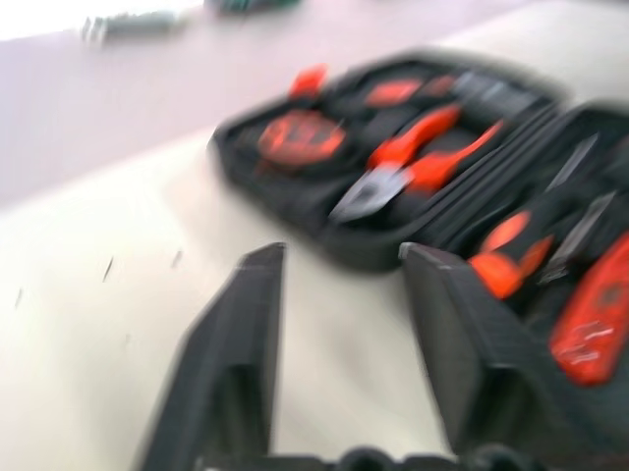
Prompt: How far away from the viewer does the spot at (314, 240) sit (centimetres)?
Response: About 18.4 centimetres from the camera.

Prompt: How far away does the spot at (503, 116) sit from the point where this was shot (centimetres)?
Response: Close to 26.3 centimetres.

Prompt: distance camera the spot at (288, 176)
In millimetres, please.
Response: Maybe 212 millimetres.

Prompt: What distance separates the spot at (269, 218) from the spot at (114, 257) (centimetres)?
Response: Around 8.2 centimetres.

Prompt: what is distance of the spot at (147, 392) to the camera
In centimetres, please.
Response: Roughly 14.7 centimetres from the viewpoint.

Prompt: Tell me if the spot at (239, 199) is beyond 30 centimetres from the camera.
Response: No

